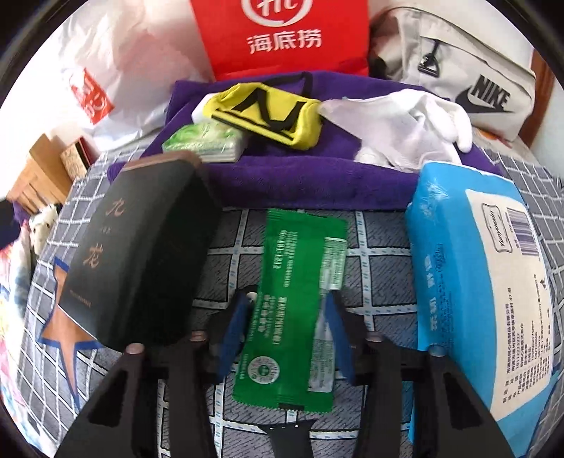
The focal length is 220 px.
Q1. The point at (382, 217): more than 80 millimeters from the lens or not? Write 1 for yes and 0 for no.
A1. 1

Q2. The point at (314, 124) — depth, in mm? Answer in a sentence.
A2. I'd estimate 172 millimeters.

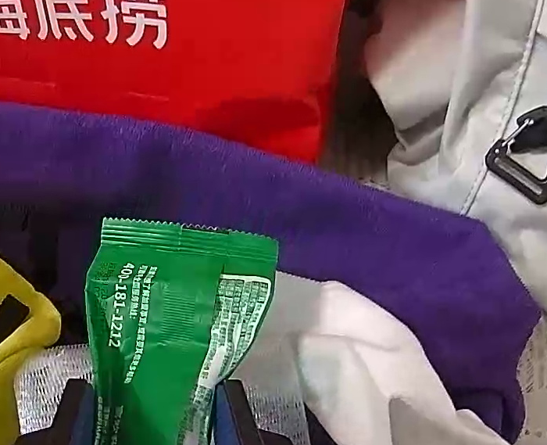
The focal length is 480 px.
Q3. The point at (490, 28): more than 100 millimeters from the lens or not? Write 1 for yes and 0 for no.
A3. 1

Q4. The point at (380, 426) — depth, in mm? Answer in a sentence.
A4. I'd estimate 116 millimeters.

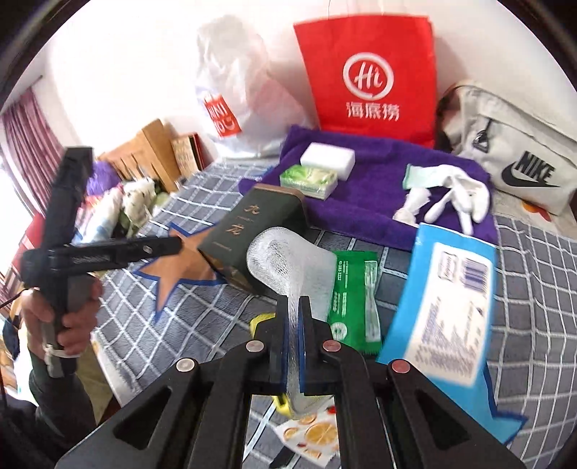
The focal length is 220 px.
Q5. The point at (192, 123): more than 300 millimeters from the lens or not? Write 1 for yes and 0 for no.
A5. 1

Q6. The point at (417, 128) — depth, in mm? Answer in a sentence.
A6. I'd estimate 301 millimeters.

